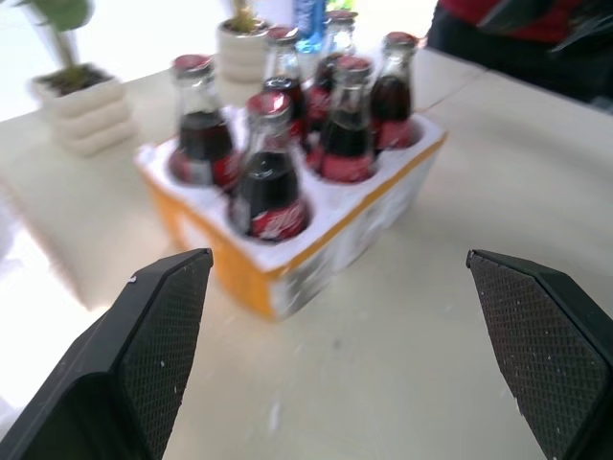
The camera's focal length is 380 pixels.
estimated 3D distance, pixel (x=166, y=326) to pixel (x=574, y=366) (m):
0.073
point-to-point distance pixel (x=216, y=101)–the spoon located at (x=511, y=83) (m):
spoon not found
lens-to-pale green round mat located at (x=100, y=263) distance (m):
not in frame
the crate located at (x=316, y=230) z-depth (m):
0.275
